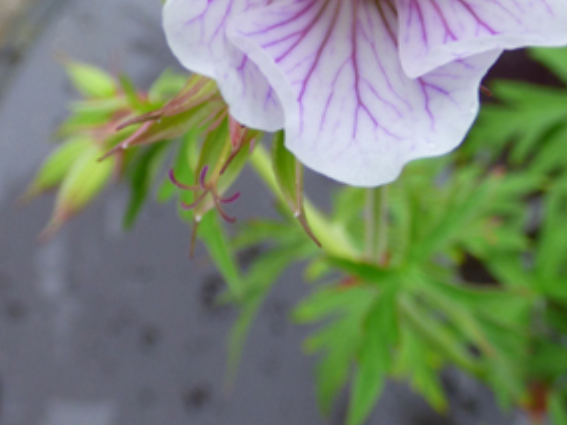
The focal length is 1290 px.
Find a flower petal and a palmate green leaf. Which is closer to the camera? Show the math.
Flower petal: pixel (356, 86), depth ≈ 11.2 cm
Palmate green leaf: pixel (420, 292), depth ≈ 15.4 cm
Compare the depths: 11.2 < 15.4
Closer to the camera: flower petal
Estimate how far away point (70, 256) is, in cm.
20.6
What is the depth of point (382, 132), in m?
0.108
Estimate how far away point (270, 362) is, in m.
0.195
